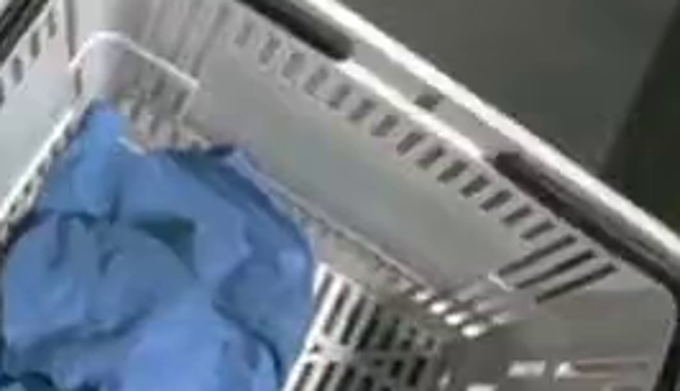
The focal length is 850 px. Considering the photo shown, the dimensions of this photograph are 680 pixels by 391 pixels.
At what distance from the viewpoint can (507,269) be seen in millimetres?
588

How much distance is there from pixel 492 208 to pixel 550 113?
32.7 cm

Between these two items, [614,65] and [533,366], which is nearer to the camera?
[533,366]

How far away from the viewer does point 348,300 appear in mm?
687

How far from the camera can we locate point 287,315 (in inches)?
24.86

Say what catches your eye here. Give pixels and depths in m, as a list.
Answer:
- basket (637, 272): 0.520 m

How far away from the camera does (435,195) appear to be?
0.557 meters

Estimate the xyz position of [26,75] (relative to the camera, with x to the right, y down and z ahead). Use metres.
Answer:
(-0.182, -0.069, 0.483)

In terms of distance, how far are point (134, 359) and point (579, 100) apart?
54.9cm

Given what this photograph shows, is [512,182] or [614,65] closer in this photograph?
[512,182]

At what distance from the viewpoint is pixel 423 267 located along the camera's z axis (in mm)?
640

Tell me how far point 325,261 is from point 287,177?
0.313 ft

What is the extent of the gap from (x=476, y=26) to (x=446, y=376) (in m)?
0.353

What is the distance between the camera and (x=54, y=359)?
479mm

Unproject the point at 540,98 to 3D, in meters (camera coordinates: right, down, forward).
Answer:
(0.194, -0.093, 0.837)

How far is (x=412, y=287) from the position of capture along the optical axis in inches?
26.30

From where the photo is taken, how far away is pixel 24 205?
0.582 m
